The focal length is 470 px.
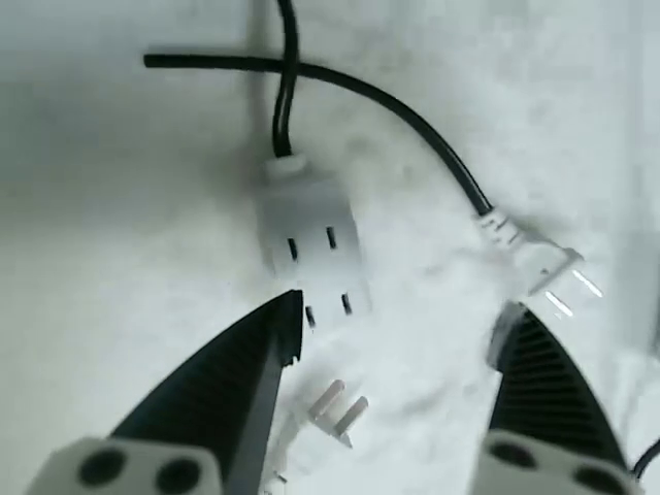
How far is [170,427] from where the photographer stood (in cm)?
8.4

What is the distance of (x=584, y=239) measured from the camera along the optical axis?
0.655 feet

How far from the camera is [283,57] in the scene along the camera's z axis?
0.148 m

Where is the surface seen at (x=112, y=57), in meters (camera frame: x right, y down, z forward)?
(-0.060, -0.053, 0.134)

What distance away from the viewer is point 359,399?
7.07 inches

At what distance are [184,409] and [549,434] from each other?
0.220 feet

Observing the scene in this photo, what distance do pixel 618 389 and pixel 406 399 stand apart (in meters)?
0.111

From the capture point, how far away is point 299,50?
15.1cm

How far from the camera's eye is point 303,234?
0.518 feet

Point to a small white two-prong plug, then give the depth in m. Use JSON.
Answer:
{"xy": [322, 438], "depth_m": 0.178}

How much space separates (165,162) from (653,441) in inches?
10.42

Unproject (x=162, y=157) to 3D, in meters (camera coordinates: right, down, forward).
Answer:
(-0.049, -0.026, 0.143)

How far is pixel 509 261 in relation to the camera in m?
0.185

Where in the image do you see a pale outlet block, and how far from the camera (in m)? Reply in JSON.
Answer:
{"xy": [309, 248], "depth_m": 0.160}

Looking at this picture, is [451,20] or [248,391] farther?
[451,20]

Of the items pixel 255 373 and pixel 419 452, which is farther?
pixel 419 452

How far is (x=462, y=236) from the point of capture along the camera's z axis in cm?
18.1

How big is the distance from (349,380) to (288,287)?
0.150 feet

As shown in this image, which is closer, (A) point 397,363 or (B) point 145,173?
(B) point 145,173
